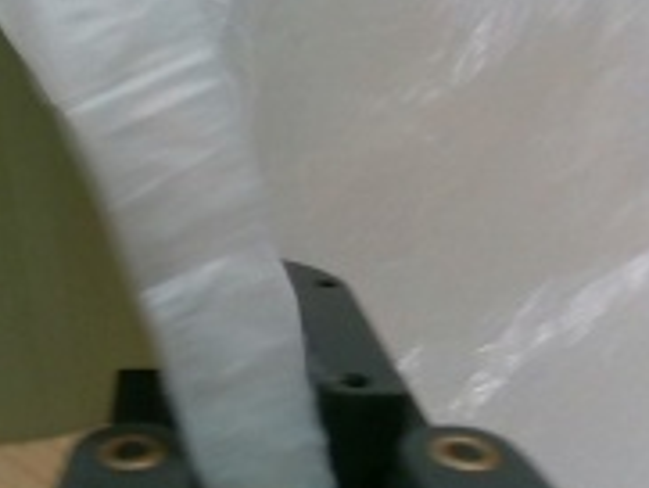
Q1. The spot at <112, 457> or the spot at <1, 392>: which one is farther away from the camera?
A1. I'd go with the spot at <1, 392>.

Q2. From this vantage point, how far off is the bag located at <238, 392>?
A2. 7.8 cm from the camera.

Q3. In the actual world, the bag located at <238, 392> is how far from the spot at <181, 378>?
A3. Around 0.6 cm, point to point.

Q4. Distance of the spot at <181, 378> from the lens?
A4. Around 7.8 cm.

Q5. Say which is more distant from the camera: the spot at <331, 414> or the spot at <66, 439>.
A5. The spot at <66, 439> is farther.

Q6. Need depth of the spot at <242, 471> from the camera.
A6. It's about 7.6 cm away.

